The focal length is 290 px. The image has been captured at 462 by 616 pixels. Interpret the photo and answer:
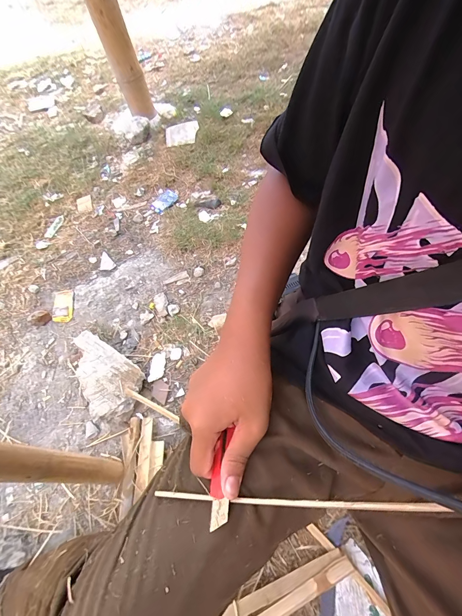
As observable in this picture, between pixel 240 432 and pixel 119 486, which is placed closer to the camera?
pixel 240 432

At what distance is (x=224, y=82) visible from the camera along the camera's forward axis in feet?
4.659

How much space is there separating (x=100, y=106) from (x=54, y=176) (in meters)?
0.534

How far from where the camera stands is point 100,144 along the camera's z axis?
1303 mm

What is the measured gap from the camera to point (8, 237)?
1054 mm

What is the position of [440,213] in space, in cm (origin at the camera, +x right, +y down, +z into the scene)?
(11.3, -5.1, 15.6)

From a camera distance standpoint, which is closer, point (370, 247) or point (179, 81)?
point (370, 247)

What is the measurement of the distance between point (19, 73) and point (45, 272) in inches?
53.97

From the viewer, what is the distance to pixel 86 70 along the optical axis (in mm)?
1611

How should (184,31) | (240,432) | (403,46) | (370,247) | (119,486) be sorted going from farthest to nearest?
(184,31), (119,486), (240,432), (370,247), (403,46)

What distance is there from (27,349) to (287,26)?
79.20 inches

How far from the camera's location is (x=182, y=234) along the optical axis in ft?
3.198

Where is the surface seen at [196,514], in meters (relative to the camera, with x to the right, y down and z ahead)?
(-0.032, 0.190, 0.266)

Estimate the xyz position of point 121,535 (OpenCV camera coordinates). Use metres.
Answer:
(-0.105, 0.218, 0.278)

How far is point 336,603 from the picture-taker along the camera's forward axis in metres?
0.486

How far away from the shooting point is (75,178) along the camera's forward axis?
1196mm

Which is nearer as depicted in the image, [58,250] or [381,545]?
[381,545]

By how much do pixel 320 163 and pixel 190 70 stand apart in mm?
1685

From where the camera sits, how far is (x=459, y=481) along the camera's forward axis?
0.255m

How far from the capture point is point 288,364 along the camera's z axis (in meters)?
0.318

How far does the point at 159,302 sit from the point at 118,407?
12.61 inches

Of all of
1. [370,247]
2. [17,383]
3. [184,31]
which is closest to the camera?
[370,247]

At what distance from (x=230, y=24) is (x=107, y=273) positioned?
5.723 feet
